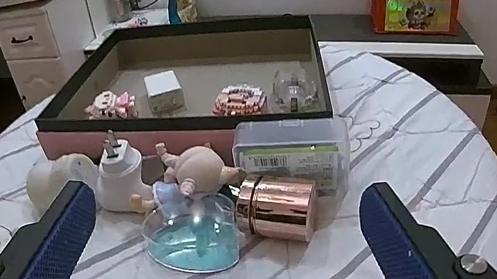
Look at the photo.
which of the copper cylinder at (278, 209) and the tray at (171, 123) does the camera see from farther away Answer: The tray
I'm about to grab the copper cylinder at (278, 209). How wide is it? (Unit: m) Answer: 0.055 m
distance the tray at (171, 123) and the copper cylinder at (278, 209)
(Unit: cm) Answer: 12.0 cm
